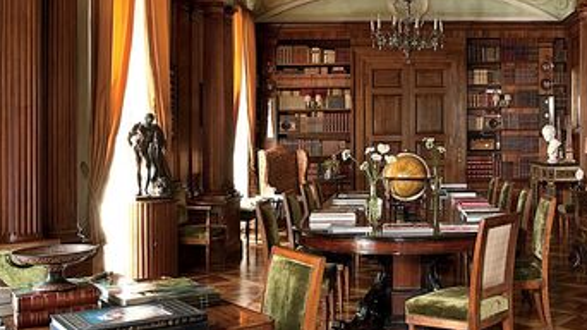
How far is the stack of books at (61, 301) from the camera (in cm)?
250.0
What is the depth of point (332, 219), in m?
5.398
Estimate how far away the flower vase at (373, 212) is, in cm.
500.8
